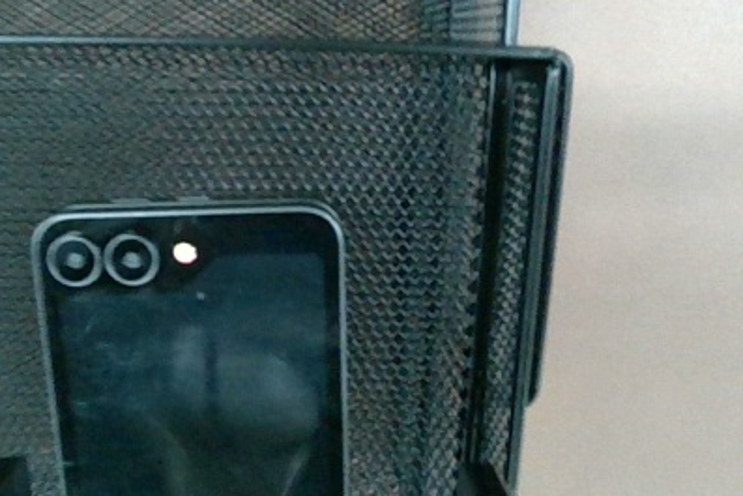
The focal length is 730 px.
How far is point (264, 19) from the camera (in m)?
0.29
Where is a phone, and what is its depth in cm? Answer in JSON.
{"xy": [191, 317], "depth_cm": 16.9}
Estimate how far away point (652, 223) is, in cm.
31.5
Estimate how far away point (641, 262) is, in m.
0.32
